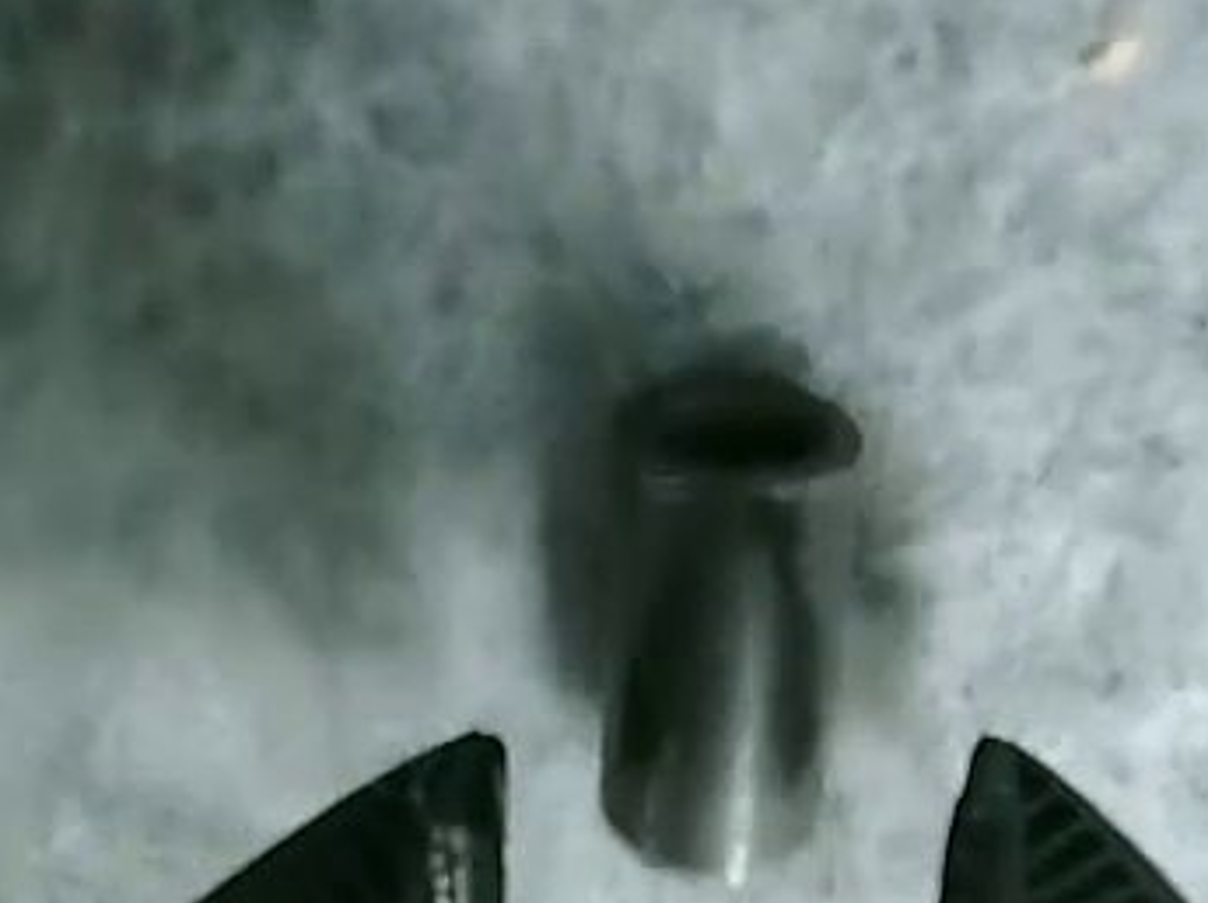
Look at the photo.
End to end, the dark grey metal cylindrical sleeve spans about 1.4 inches.
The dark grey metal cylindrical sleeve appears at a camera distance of 4.2 inches.
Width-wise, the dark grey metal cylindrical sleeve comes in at 0.6 inches.
